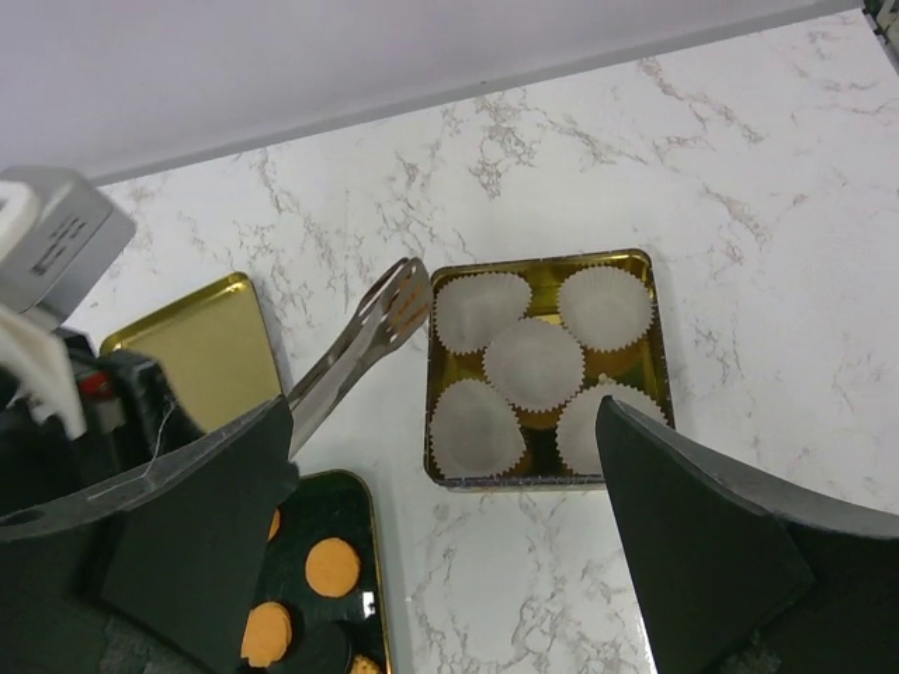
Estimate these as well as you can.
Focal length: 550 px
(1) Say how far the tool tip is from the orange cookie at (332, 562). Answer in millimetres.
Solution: 314 millimetres
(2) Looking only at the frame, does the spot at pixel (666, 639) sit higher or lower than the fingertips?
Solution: Lower
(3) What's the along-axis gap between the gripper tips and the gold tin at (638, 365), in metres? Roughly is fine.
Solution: 0.16 metres
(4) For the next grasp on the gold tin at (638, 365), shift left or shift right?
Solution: Right
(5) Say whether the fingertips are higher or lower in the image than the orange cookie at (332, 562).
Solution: Higher
